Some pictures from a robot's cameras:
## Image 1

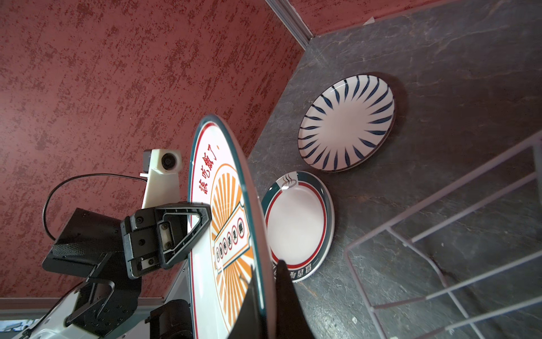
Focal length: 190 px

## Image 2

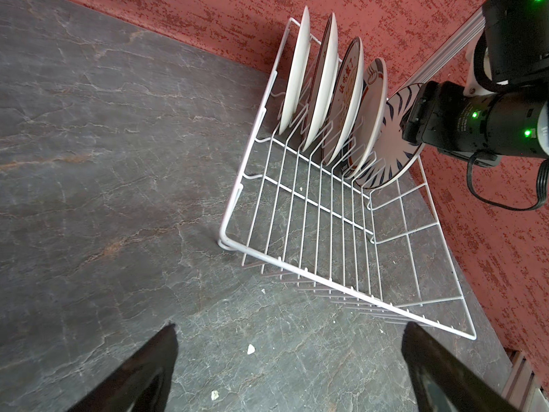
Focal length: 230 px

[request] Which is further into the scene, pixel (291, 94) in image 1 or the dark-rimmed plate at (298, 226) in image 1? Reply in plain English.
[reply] The farther one is pixel (291, 94) in image 1.
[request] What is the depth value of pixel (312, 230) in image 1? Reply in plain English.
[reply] That's 34.8 centimeters.
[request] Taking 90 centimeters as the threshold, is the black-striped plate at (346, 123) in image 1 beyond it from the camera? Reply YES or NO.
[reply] NO.
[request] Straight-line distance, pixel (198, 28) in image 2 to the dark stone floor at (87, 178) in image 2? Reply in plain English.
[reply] About 34.2 centimeters.
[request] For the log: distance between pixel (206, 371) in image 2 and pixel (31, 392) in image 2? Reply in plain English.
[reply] My estimate is 12.0 centimeters.
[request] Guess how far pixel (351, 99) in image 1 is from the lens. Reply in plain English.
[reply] The depth is 39.6 centimeters.
